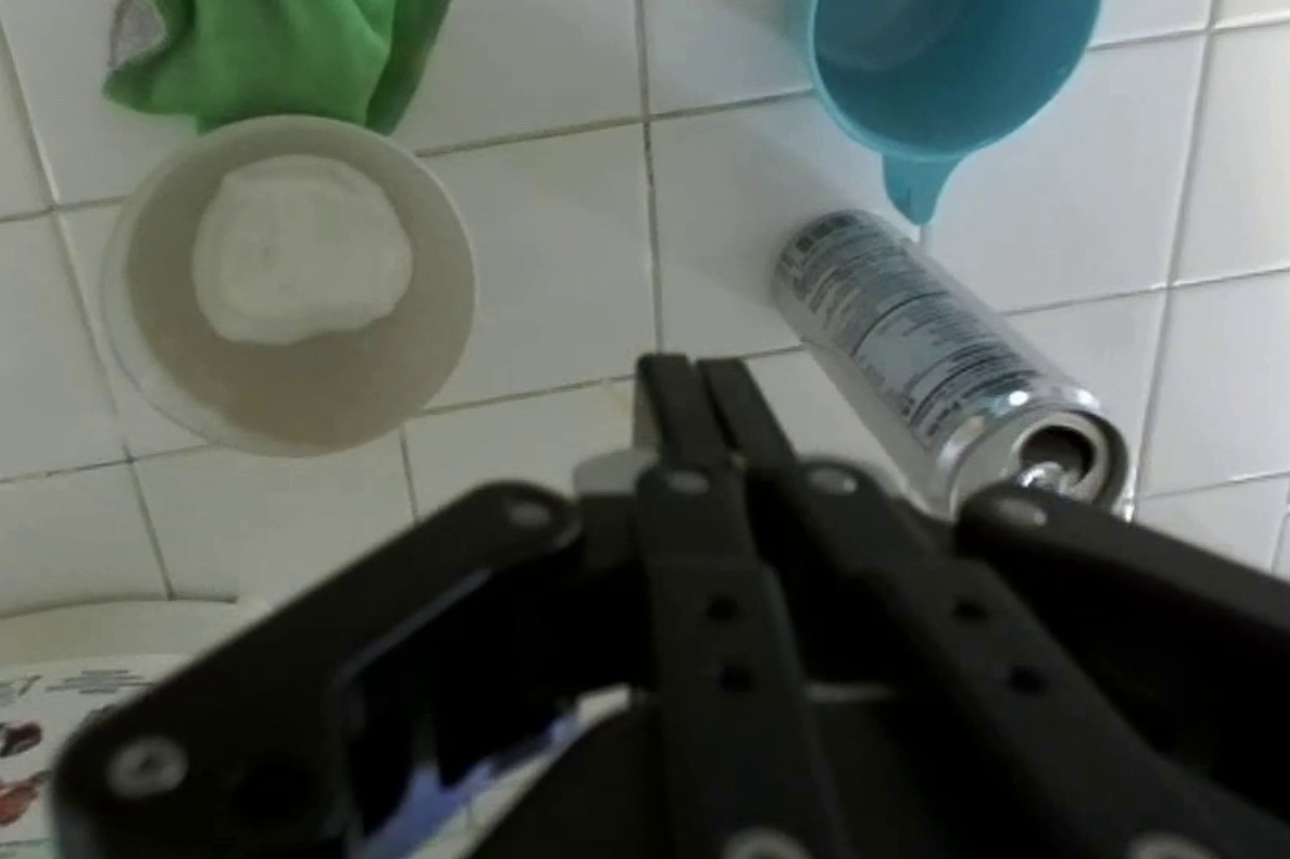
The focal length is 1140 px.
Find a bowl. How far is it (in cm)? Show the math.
Pixel: (291, 401)
Edge pixels: (101, 286), (474, 286)
Size in pixels = 474 - 101 = 373 px
Real size ≈ 12.7 cm
Depth = focal length × real size / size in pixels = 1140 × 12.7 / 373 = 38.8 cm
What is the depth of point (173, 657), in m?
0.456
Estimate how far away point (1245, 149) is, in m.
0.465
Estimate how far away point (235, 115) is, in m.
0.393
